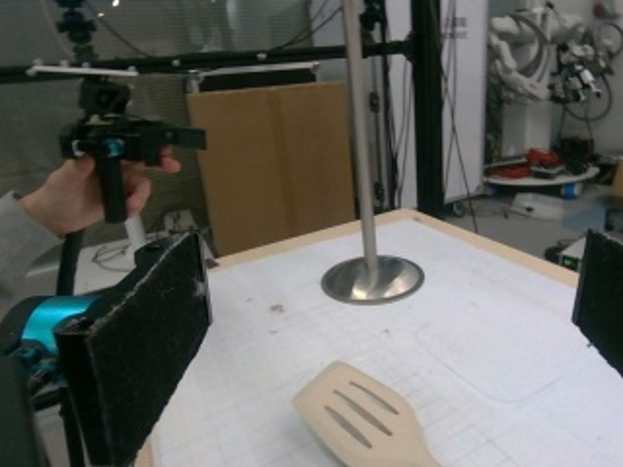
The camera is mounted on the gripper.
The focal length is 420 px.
What distance separates the spatula near [363, 413] from the camera (m)? A rough figure will do. -> 0.3 m, roughly.
Compute the norm of the vector from the stand near [370, 263] to the spatula near [363, 413]. (in m) A rough figure will do. -> That's roughly 0.3 m.
camera to the stand near [370, 263] longer than camera to the surface at [423, 170]? Answer yes or no. -> no
From where the camera sits, does the surface at [24, 150] lie nearer than the surface at [419, 310]? Answer yes or no. -> no
So how far away from us is the surface at [222, 207] in this picture (m)? A rough figure will do. -> It's roughly 2.1 m from the lens.
Guess how far the surface at [164, 181] is from the lens. (in m) A rough figure will do. -> Roughly 2.6 m.
Which one is deeper in the image, the surface at [98, 257] or the surface at [491, 195]? -> The more distant is the surface at [491, 195].
